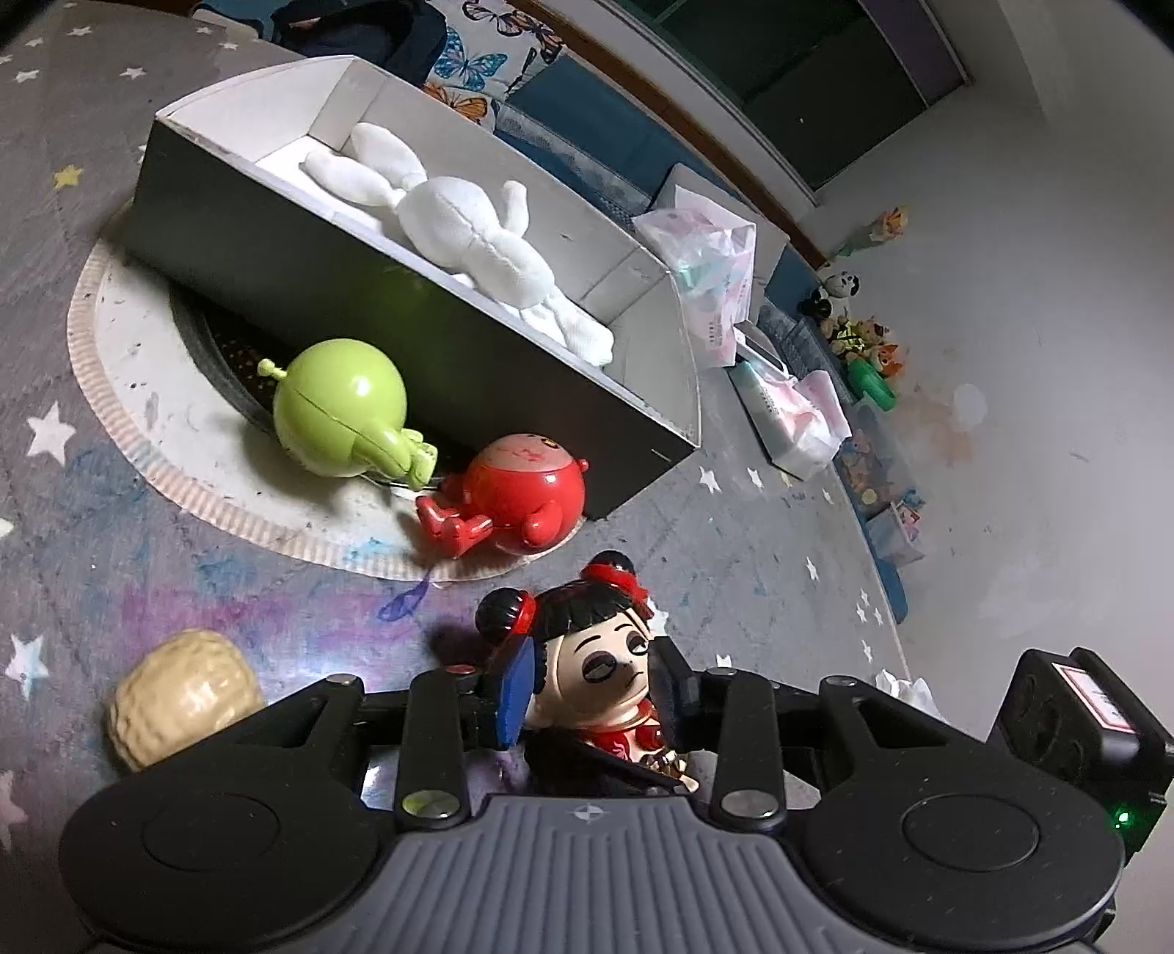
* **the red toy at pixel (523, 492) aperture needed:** 62 millimetres
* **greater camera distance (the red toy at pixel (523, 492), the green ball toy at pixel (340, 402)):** the red toy
